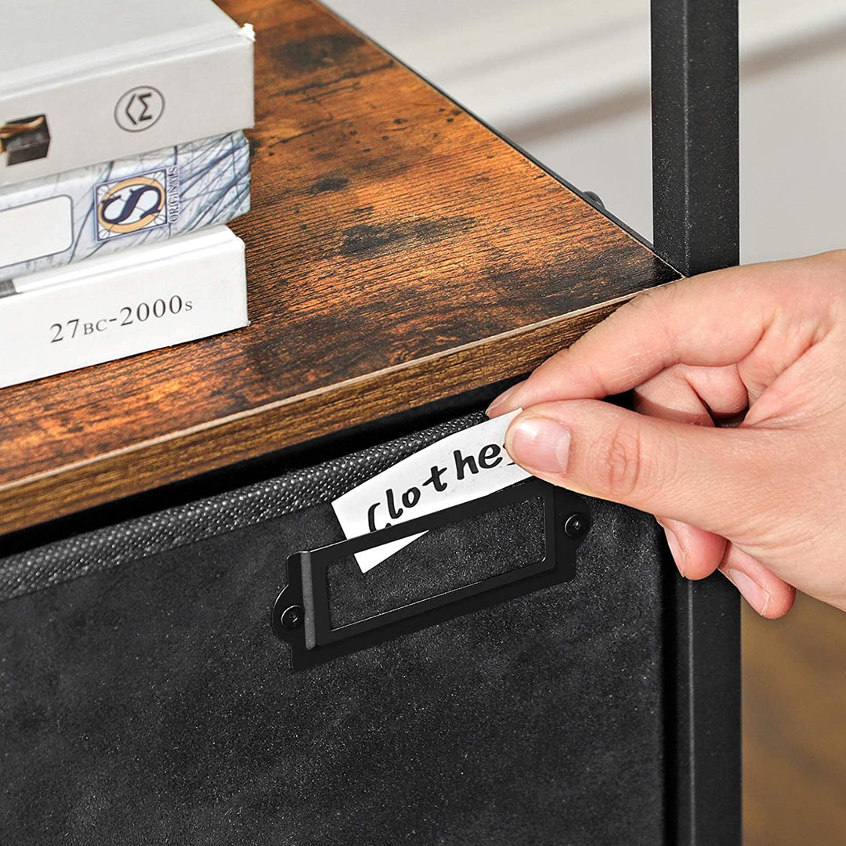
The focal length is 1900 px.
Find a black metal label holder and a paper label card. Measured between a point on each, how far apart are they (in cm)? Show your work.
Black metal label holder: pixel (430, 611), depth ≈ 48.4 cm
Paper label card: pixel (430, 485), depth ≈ 46.8 cm
Gap across the image ≈ 3.3 cm
Depth gap = 48.4 - 46.8 = 1.6 cm
Straight-line distance = √(gap across the image² + depth gap²) = √(3.3² + 1.6²) = 3.7 cm
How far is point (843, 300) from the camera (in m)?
0.475
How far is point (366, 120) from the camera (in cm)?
54.7
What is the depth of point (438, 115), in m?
0.548
